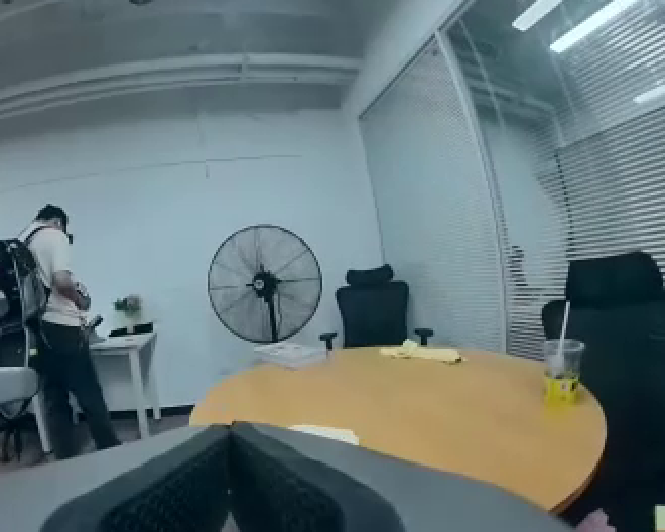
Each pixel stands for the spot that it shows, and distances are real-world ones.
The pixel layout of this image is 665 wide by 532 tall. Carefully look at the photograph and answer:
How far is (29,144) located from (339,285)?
121.19 inches

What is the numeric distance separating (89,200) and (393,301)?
2.504m

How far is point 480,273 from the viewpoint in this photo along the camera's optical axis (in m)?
1.656

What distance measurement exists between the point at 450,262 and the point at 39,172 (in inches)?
127.59

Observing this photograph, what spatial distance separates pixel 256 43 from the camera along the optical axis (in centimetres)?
233.4

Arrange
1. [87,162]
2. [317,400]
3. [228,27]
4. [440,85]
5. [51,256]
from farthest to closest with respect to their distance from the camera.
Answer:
1. [228,27]
2. [87,162]
3. [440,85]
4. [51,256]
5. [317,400]

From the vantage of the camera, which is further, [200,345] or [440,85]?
[200,345]

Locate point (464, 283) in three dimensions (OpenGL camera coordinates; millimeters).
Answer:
(755, -94, -1768)

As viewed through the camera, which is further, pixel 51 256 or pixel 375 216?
pixel 375 216

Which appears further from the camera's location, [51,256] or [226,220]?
[226,220]

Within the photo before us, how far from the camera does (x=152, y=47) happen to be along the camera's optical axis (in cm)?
195.2

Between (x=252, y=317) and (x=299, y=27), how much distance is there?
2658 millimetres

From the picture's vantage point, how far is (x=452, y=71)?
62.50 inches

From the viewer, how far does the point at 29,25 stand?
3.988 feet

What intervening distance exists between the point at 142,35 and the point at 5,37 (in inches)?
47.68

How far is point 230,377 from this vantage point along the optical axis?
913 mm

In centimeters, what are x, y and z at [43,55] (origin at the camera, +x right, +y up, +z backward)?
(-235.6, 194.9, -153.2)

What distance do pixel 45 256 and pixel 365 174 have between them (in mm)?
2418

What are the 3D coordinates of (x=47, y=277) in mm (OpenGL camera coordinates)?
(-1343, -53, -1031)

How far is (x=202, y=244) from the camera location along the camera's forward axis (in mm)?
2249

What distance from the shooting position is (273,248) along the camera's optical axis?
1.980 metres

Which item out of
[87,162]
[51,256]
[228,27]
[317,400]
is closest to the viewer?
[317,400]

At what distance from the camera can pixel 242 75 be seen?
2.116m
